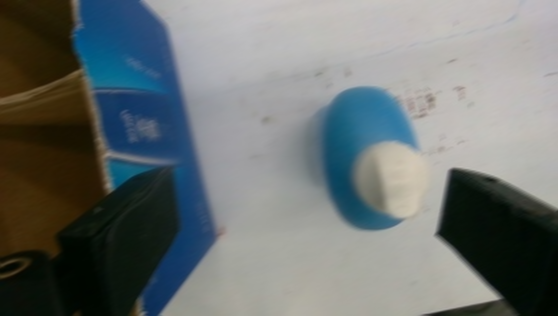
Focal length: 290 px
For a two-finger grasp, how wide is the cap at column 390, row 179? Roughly 3.3 cm.
